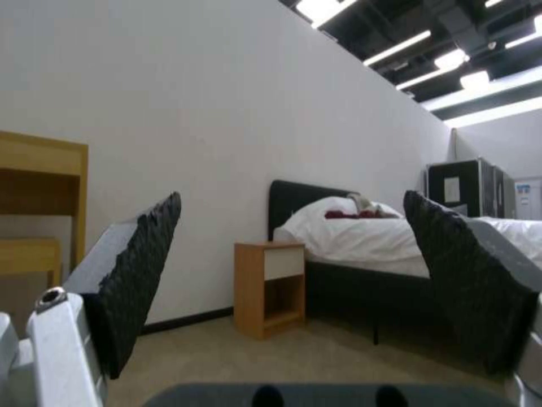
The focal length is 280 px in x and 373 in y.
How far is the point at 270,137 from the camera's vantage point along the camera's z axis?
2.44 meters

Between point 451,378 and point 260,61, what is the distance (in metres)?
2.12

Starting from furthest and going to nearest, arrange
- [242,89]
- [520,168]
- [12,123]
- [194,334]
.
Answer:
1. [520,168]
2. [242,89]
3. [194,334]
4. [12,123]

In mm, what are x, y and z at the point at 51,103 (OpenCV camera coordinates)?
(-1188, -403, 1465)

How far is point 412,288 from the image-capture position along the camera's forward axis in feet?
4.87

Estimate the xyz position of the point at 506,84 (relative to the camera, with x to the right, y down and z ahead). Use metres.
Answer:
(4.807, -1.830, 5.647)

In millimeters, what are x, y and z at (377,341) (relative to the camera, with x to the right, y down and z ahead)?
(621, 610, 1619)

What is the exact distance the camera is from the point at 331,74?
3.02 metres

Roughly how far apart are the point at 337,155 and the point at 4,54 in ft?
8.76

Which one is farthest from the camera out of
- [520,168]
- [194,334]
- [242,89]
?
[520,168]

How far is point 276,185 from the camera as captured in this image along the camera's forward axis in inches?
96.51

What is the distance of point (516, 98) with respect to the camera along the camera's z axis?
215.91 inches

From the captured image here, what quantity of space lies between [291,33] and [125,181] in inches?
71.95

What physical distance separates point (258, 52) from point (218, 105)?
572mm

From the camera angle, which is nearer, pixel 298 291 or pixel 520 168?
pixel 298 291

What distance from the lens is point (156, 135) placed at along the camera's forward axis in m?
1.82

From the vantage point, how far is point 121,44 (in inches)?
66.34

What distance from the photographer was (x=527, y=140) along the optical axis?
4.44 m

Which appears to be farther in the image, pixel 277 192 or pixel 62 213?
pixel 277 192

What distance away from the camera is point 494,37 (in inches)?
216.52

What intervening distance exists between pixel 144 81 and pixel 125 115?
0.21 meters

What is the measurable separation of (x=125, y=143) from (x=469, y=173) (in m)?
4.50

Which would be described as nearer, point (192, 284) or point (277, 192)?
point (192, 284)
